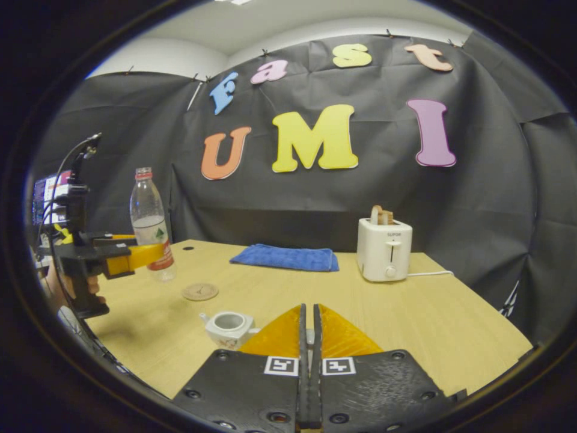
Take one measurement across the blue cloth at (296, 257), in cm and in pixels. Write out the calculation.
Actual size ≈ 35.8 cm
Endpoints: (239, 254), (337, 260)
Size in pixels = √((337 − 239)² + (260 − 254)²) = 98 px
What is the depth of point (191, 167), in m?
1.035
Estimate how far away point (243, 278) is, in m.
0.533
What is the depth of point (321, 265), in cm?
61.7
